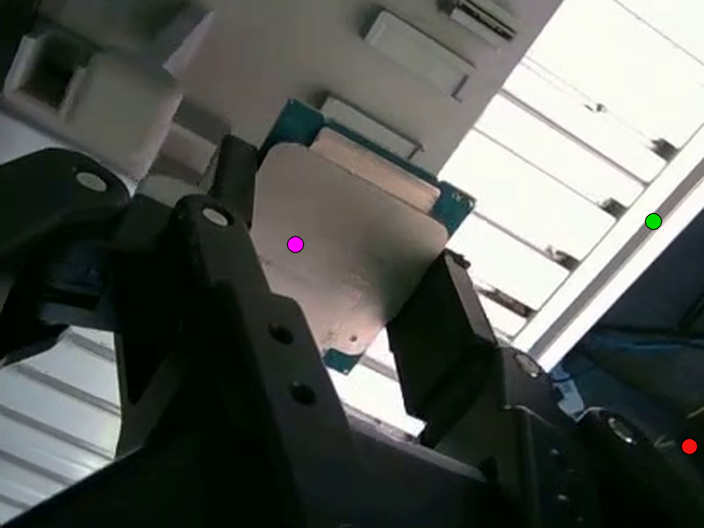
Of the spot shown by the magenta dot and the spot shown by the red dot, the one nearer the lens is the spot shown by the magenta dot.
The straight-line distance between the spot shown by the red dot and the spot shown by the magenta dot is 163 cm.
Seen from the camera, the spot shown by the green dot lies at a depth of 40 cm.
